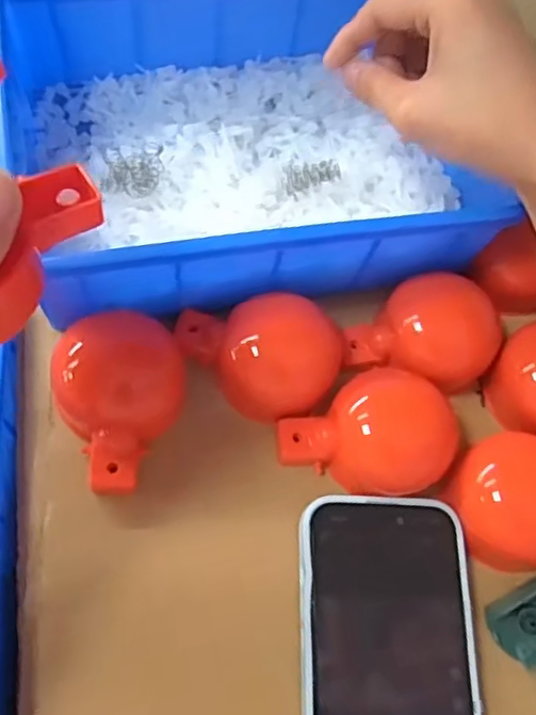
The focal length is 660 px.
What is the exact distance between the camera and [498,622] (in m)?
0.308

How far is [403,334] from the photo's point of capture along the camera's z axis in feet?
1.101

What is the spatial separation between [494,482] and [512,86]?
17.3cm

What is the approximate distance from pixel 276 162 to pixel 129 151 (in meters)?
0.081

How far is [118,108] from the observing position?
1.237 feet

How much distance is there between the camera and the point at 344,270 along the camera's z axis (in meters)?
0.328

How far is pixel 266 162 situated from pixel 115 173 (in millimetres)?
83

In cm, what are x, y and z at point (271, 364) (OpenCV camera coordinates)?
(0.1, 0.3, 32.3)

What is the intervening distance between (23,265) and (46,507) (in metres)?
0.135

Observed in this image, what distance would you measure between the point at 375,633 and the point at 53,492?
0.158m

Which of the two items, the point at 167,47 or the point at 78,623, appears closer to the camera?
the point at 78,623

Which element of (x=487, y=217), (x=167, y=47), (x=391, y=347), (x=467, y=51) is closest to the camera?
(x=467, y=51)

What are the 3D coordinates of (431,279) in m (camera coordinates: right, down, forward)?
(0.083, -0.040, 0.340)

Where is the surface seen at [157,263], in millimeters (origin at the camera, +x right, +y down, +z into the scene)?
(-51, -43, 297)

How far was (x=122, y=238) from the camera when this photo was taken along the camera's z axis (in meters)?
0.327

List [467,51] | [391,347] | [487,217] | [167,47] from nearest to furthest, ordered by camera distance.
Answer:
[467,51], [487,217], [391,347], [167,47]

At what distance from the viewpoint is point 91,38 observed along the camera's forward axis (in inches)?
14.28

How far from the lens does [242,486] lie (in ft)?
1.042

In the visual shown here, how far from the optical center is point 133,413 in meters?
0.305

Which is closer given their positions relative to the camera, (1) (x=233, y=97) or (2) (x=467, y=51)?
(2) (x=467, y=51)

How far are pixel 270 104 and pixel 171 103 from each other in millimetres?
59

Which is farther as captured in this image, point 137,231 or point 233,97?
point 233,97

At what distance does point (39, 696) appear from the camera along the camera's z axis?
27.5 cm
